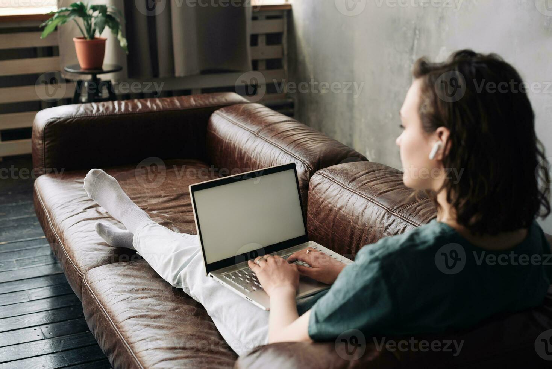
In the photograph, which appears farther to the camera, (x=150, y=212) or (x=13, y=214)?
(x=13, y=214)

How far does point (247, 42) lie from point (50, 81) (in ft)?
3.98

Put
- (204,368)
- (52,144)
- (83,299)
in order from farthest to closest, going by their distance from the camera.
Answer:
1. (52,144)
2. (83,299)
3. (204,368)

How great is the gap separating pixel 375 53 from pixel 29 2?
82.8 inches

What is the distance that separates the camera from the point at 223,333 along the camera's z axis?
121 cm

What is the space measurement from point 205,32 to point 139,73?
480 millimetres

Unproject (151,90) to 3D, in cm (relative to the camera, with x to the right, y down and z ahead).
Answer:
(-77, -58, 363)

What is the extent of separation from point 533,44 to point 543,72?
0.10 meters

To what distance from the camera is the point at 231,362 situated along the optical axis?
1148 millimetres

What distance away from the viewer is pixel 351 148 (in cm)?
183

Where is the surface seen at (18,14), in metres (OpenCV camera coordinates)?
(-1.43, -0.94, 3.26)

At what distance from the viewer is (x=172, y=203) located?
1.99 m

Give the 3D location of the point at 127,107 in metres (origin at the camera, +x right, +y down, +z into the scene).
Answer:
(-0.60, -0.31, 2.38)

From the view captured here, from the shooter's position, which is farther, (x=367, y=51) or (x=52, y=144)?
(x=367, y=51)

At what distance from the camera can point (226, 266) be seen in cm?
133

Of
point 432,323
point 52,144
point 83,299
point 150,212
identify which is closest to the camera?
point 432,323

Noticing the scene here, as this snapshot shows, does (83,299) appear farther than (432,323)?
Yes

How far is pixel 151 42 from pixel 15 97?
0.86 meters

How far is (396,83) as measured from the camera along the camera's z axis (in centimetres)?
279

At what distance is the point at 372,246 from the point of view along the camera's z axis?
81 centimetres

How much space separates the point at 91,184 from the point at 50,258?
2.38ft

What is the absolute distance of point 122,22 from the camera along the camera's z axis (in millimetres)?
3322

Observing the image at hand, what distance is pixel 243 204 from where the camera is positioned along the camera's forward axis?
1.39 m
